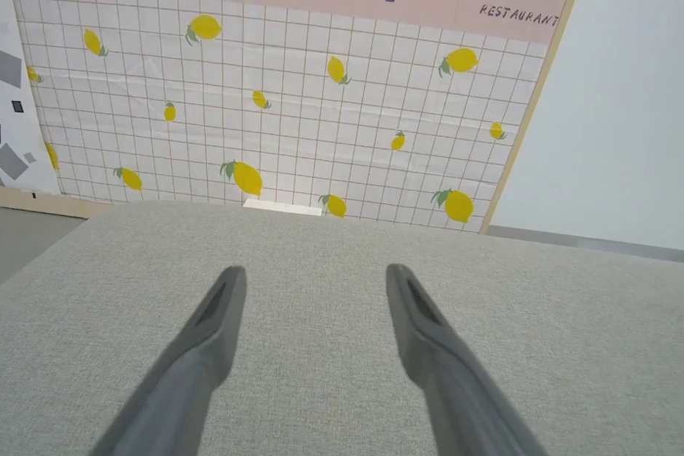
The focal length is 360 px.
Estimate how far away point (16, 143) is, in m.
1.009
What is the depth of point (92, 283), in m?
0.343
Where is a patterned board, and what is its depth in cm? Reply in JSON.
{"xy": [216, 101], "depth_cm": 90.2}
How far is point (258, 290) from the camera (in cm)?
33.9
